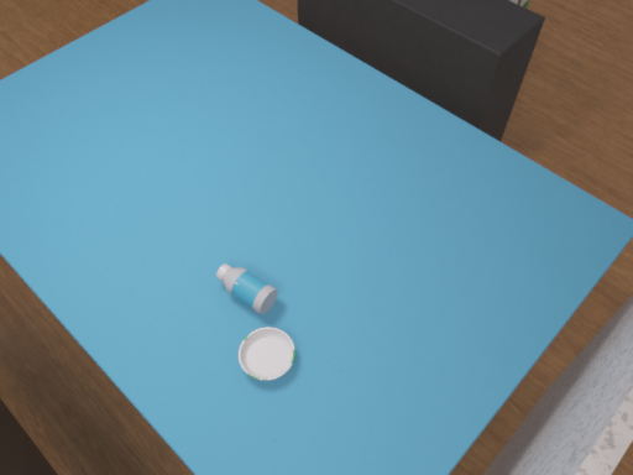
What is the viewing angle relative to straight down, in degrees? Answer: 35°
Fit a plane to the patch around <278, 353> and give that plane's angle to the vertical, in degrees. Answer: 90°
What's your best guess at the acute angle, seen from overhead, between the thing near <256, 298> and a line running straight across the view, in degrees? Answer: 36°
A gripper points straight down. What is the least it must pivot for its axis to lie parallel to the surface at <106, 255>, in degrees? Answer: 90°
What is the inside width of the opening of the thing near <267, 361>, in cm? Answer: 8.6 cm
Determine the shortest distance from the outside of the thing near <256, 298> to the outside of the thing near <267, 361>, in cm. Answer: 2.7 cm
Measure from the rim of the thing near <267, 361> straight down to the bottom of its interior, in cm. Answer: 1.5 cm
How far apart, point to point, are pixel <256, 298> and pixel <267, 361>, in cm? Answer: 10.5 cm
